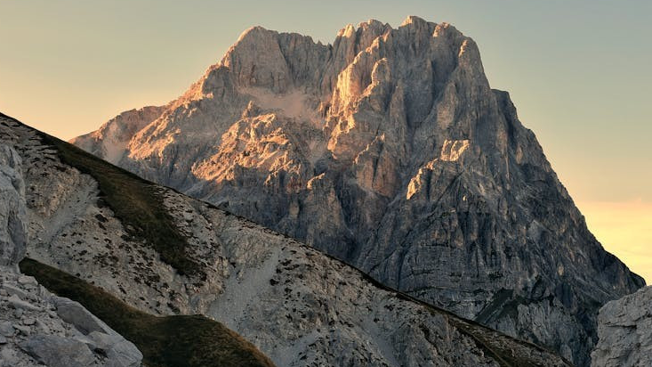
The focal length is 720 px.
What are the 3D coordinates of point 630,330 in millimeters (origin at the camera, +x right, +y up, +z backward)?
(20614, -9899, -47240)

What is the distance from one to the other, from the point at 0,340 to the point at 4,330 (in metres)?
0.62

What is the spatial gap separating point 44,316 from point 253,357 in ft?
180

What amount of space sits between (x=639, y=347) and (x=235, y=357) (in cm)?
4410

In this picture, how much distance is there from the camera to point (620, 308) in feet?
158

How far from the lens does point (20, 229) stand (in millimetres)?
57173

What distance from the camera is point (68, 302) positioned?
27586 millimetres

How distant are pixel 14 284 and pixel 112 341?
14.0ft

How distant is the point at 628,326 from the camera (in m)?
47.2

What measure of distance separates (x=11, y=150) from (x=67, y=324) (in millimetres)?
51191

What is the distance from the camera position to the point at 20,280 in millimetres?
27891

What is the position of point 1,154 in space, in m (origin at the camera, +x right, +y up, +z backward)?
(-29.46, 2.54, -67.98)

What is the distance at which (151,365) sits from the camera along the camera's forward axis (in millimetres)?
66337

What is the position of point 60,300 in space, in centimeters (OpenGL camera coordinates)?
(-1002, -447, -2786)

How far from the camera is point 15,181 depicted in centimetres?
6628

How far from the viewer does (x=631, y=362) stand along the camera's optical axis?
45.3 metres

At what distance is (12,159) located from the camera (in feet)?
233
